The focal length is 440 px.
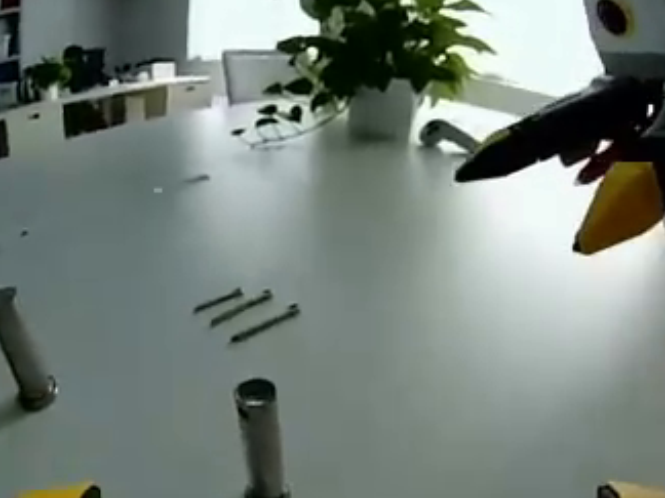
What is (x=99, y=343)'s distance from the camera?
241 millimetres

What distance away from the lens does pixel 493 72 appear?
7.357ft

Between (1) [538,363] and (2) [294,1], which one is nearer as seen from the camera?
(1) [538,363]

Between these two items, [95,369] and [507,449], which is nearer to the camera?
[507,449]

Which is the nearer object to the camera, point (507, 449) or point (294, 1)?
point (507, 449)

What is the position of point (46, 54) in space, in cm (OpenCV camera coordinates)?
(-327.3, -236.8, 388.5)

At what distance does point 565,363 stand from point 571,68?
2.304 meters

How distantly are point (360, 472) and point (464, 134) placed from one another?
756mm

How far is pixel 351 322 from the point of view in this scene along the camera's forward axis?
27.9cm

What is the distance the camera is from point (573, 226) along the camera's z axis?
0.494 metres

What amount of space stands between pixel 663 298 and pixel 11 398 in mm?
535

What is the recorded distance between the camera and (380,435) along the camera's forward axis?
0.635 feet

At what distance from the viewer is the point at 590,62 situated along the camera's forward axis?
1.875m

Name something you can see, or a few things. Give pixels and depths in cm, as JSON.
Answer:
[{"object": "potted plant", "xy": [382, 46], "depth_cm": 75.5}]

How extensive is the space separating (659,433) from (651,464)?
0.030m

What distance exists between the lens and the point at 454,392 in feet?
0.730

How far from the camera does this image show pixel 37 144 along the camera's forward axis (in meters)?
2.255

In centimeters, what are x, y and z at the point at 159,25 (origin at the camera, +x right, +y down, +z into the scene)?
(-189.8, -252.9, 411.3)
